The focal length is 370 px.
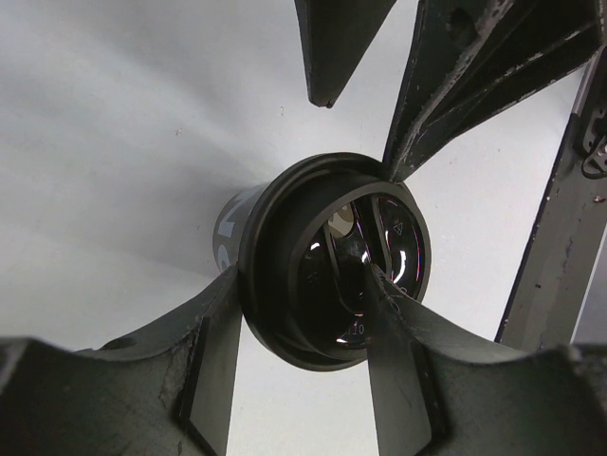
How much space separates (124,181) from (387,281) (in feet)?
0.493

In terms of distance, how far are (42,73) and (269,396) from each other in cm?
22.3

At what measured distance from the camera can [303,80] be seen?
0.240 metres

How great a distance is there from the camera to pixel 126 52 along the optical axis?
19.2 cm

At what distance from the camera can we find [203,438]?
8.5 cm

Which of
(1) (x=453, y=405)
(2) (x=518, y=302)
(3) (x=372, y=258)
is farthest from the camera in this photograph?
(2) (x=518, y=302)

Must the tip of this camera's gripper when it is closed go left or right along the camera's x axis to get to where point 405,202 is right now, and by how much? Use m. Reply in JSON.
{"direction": "right", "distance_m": 0.041}

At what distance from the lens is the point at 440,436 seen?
0.067 metres

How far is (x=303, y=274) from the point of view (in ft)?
0.437

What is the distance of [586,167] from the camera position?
39.9 cm

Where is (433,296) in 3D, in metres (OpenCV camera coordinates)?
(0.107, 0.055, 0.312)

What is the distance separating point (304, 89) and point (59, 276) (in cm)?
17.8

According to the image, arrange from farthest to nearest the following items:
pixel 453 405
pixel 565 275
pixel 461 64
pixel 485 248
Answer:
pixel 565 275 > pixel 485 248 > pixel 461 64 > pixel 453 405

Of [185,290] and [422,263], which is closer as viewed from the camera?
[422,263]

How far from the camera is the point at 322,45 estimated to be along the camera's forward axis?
0.150 m

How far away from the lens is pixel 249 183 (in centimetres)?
22.9

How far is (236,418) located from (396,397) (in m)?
0.179

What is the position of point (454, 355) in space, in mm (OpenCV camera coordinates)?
(25, 21, 62)

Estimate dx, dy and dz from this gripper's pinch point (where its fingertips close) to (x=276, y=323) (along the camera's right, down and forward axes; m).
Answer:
(-0.009, 0.017, -0.011)

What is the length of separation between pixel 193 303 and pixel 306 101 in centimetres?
17.7

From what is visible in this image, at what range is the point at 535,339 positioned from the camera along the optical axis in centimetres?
38.4

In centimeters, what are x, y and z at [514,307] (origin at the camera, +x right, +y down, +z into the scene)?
(20.6, 7.6, 36.5)

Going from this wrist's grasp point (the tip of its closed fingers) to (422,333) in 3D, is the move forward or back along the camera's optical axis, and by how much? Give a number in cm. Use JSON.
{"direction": "back", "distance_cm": 6.9}

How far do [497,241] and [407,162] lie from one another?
25.0 cm

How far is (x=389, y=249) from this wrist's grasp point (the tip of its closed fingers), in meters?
0.038

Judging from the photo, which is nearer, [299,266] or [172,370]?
[172,370]

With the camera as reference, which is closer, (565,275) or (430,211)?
(430,211)
